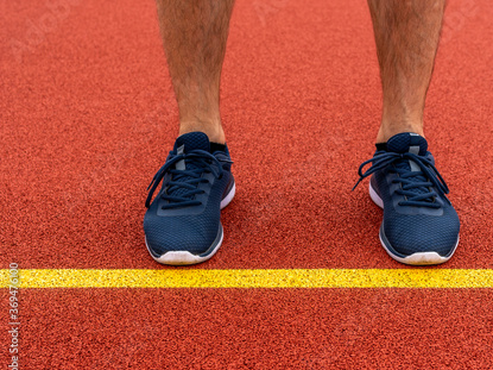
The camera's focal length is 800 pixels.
* **object width the man's left shoe at pixel (411, 201):** 9 centimeters
* **object width the navy blue sneaker at pixel (189, 201):** 10 centimeters
* **the navy blue sneaker at pixel (189, 201) / the shoe tongue at pixel (408, 143) distance:** 31 centimeters
